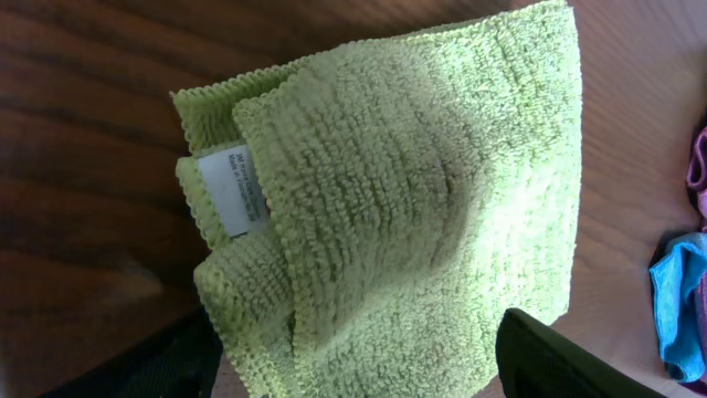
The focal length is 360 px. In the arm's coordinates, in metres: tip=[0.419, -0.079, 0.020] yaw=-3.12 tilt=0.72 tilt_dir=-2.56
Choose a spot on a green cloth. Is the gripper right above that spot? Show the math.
Green cloth: pixel (409, 132)
Where the gripper would land: (297, 291)
Gap right in the image ≈ 0.014 m
Gap up in the image ≈ 0.052 m
Image right, in the arm's axes = (cos(yaw), sin(yaw)) = (cos(-3.12), sin(-3.12)) = (-1.000, -0.022)
Image up, in the arm's axes = (-sin(yaw), cos(yaw)) = (0.022, -1.000)
Move = gap right * image right + gap up * image up = 0.014 * (-1.000, -0.022) + 0.052 * (0.022, -1.000) = (-0.013, -0.052) m
Target = tip + move = (0.419, -0.079) + (-0.013, -0.052) = (0.406, -0.131) m
Distance to move = sqrt((-0.013)^2 + (-0.052)^2) = 0.054 m
Lined up (within 0.02 m)? 0.054 >= 0.02, so no
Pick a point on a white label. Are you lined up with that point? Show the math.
White label: pixel (227, 166)
Where the gripper would land: (297, 291)
Gap right in the image ≈ -0.027 m
Gap up in the image ≈ 0.042 m
Image right, in the arm's axes = (cos(yaw), sin(yaw)) = (cos(-3.12), sin(-3.12)) = (-1.000, -0.022)
Image up, in the arm's axes = (-sin(yaw), cos(yaw)) = (0.022, -1.000)
Move = gap right * image right + gap up * image up = -0.027 * (-1.000, -0.022) + 0.042 * (0.022, -1.000) = (0.028, -0.041) m
Target = tip + move = (0.419, -0.079) + (0.028, -0.041) = (0.447, -0.120) m
Distance to move = sqrt(0.028^2 + (-0.041)^2) = 0.050 m
Lined up (within 0.02 m)? 0.050 >= 0.02, so no
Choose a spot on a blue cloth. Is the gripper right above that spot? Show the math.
Blue cloth: pixel (678, 270)
Where the gripper would land: (297, 291)
Gap right in the image ≈ 0.433 m
Gap up in the image ≈ -0.063 m, after correcting for the viewing angle (in raw pixels, the point is above the landing spot)
Image right, in the arm's axes = (cos(yaw), sin(yaw)) = (cos(-3.12), sin(-3.12)) = (-1.000, -0.022)
Image up, in the arm's axes = (-sin(yaw), cos(yaw)) = (0.022, -1.000)
Move = gap right * image right + gap up * image up = 0.433 * (-1.000, -0.022) + (-0.063) * (0.022, -1.000) = (-0.434, 0.053) m
Target = tip + move = (0.419, -0.079) + (-0.434, 0.053) = (-0.015, -0.026) m
Distance to move = sqrt((-0.434)^2 + 0.053^2) = 0.437 m
Lined up (within 0.02 m)? 0.437 >= 0.02, so no
